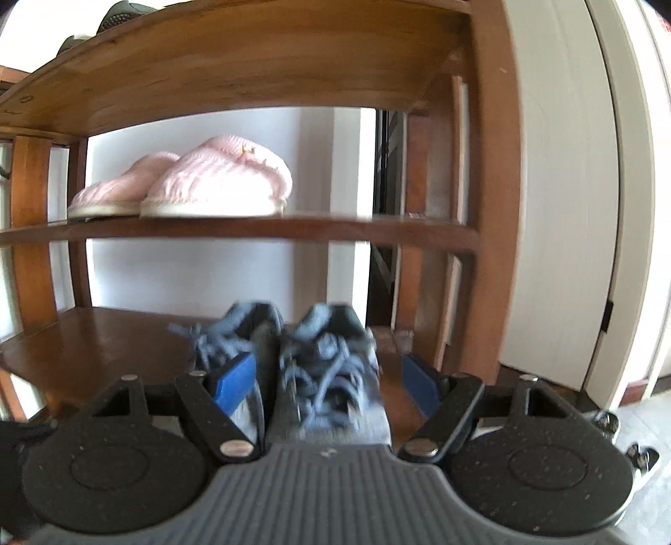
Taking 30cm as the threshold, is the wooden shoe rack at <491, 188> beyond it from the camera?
no

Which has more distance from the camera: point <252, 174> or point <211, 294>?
point <211, 294>

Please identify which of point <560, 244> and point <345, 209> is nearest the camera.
point <345, 209>

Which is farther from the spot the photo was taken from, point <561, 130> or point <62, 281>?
point <561, 130>

